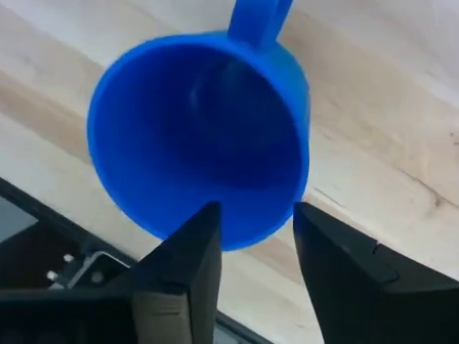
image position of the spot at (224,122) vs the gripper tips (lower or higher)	Higher
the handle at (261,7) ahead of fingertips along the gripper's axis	2.7cm
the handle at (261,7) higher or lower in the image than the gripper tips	Higher
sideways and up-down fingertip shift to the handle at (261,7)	Left by 0.1cm, up by 6.4cm
